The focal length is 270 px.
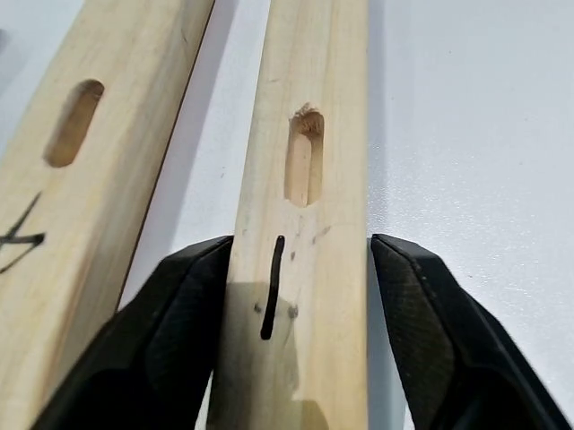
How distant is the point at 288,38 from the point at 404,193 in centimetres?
7.9

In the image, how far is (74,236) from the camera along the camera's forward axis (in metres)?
0.09

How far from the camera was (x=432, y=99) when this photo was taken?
4.72 inches

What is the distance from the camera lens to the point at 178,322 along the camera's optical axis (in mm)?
62

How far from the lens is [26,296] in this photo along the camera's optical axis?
80 mm

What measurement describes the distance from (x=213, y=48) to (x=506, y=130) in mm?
146

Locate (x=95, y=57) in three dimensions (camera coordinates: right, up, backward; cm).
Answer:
(-8.5, 7.2, -11.4)

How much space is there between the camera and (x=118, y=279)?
0.10 m

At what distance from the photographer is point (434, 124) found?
117 millimetres

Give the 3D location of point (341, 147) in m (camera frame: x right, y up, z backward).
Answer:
(0.015, 0.028, -0.094)

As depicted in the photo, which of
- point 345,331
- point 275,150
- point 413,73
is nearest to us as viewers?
point 345,331

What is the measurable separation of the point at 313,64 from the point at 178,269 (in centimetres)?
9.1

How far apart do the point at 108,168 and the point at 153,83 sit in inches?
1.68

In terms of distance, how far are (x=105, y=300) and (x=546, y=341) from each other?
150 mm

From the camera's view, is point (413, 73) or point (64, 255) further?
point (413, 73)

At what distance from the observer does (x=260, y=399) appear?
0.07m

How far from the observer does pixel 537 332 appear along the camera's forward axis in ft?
0.30

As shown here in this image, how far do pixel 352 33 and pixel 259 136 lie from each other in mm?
58

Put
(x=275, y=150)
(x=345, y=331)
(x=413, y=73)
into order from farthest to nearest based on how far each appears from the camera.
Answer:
(x=413, y=73) → (x=275, y=150) → (x=345, y=331)

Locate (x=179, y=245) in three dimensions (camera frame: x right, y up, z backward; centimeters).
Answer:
(-4.9, -0.7, -11.4)

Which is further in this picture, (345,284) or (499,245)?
(499,245)

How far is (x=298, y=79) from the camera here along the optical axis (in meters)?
0.10
